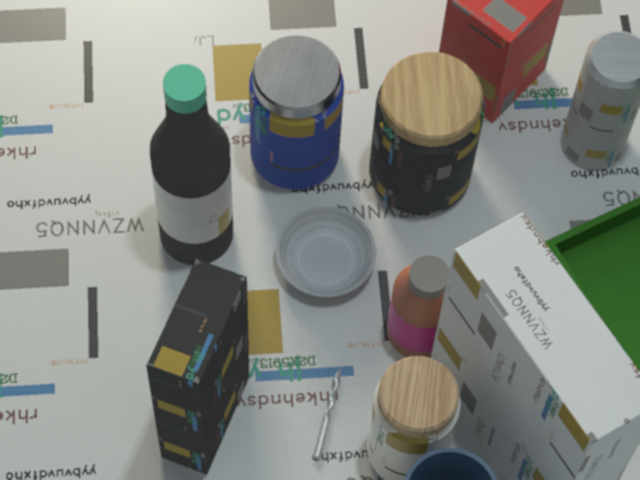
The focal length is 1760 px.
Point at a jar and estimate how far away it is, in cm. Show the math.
Position in the image: (295, 112)
Edges: (249, 112), (342, 112)
Size in the image = 342 - 249 = 93 px
Physical size: about 7.2 cm
Depth = focal length * physical size / size in the image = 1760 * 7.2 / 93 = 136.3 cm
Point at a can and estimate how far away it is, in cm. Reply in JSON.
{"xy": [604, 101], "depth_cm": 136.0}
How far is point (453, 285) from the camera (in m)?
1.23
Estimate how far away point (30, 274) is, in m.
1.40
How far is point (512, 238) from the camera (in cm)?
119.4
